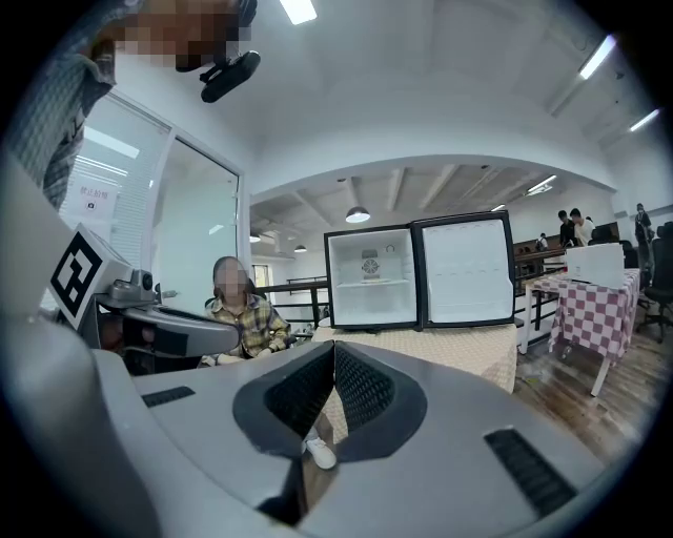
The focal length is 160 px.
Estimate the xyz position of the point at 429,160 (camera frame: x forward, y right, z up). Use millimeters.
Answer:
(1423, 1023, 1154)

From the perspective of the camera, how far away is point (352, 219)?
127.03 inches

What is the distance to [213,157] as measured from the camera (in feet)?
3.926

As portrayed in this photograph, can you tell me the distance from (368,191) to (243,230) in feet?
12.428

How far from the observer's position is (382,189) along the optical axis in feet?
13.978

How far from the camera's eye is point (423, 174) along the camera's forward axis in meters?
3.379

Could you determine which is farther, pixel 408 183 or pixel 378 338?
pixel 408 183

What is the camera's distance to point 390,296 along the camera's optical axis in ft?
2.848

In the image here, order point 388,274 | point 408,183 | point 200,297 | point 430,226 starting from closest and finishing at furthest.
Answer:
point 430,226, point 388,274, point 200,297, point 408,183

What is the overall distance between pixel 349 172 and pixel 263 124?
1.523m

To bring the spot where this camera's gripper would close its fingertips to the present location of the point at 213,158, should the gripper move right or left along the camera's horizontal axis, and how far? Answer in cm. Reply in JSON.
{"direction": "left", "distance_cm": 126.9}

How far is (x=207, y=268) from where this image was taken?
1268mm

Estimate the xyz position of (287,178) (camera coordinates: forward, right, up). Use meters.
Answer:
(1.703, -0.587, 1.025)

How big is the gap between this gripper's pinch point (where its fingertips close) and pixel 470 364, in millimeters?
507

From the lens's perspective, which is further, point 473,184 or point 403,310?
point 473,184

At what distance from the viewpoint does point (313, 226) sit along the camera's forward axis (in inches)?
183.37

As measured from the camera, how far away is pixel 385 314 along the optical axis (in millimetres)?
784

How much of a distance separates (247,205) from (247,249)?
0.552 meters

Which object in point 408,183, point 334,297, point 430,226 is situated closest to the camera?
point 430,226

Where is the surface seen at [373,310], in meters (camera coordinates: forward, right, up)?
(0.880, 0.211, -0.266)

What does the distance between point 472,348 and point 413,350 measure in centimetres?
20.5

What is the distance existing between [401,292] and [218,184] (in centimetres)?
201.5

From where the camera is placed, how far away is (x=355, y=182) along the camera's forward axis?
3.915 m

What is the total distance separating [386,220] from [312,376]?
5265mm

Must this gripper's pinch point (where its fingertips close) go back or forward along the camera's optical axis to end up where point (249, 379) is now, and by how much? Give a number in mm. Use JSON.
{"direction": "back", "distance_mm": 57}

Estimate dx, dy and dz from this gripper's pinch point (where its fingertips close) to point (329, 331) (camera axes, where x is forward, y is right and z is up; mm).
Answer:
(680, -32, -297)

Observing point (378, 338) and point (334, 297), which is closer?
point (378, 338)
